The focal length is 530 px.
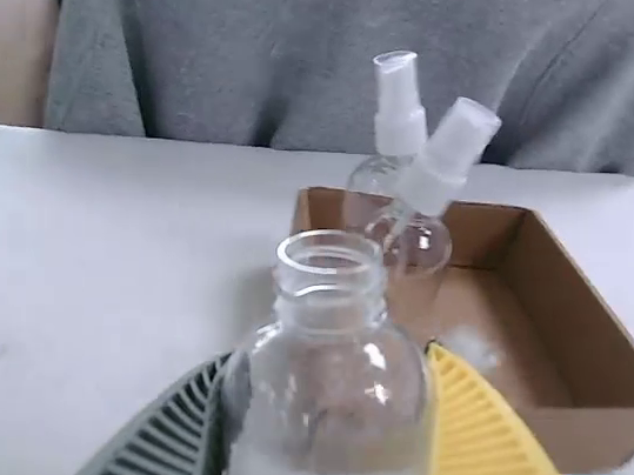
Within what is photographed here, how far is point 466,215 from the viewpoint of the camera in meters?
0.320

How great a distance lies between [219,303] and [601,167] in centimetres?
39.1

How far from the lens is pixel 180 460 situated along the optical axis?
0.108 meters

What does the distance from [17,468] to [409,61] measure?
0.224 meters

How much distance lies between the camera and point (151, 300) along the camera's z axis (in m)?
0.286

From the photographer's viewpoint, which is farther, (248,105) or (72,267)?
(248,105)

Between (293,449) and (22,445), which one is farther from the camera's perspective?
(22,445)

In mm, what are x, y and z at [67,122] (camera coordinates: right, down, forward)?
(-188, -86, 401)

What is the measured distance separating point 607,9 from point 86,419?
42.3 cm

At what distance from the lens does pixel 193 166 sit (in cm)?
40.1

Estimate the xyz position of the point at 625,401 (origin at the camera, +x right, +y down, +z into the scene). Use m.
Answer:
(0.139, 0.074, 0.240)

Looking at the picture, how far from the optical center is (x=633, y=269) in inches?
14.95

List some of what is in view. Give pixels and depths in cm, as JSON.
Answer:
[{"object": "open brown cardboard box", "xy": [592, 330], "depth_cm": 26.6}]

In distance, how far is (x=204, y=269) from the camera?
0.311 m

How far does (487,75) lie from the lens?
40.3 cm

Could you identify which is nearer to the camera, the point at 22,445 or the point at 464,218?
the point at 22,445

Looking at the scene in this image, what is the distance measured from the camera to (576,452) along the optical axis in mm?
228
